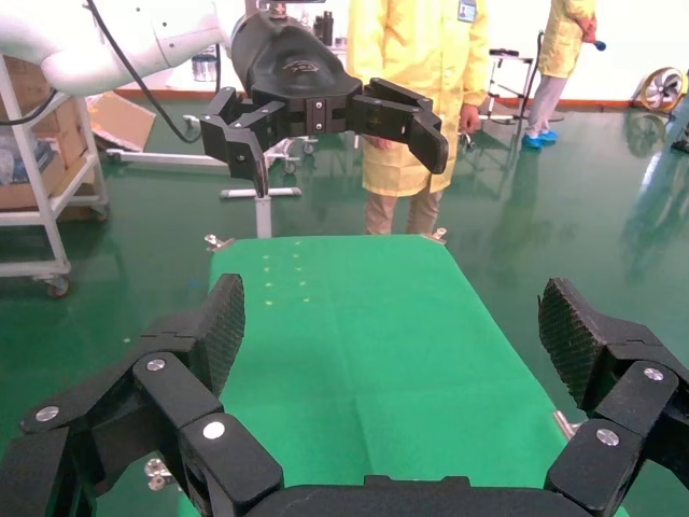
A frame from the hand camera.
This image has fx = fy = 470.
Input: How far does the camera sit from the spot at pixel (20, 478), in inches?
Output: 3.0 inches
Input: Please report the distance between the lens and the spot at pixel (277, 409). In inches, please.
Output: 31.4 inches
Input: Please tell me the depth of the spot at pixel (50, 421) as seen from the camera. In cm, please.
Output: 8.8 centimeters
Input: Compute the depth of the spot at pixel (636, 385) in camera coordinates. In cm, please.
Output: 9.4 centimeters
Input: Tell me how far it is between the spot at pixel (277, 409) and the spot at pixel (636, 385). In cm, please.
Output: 75.9 centimeters
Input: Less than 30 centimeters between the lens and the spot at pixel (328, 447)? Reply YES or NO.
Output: NO
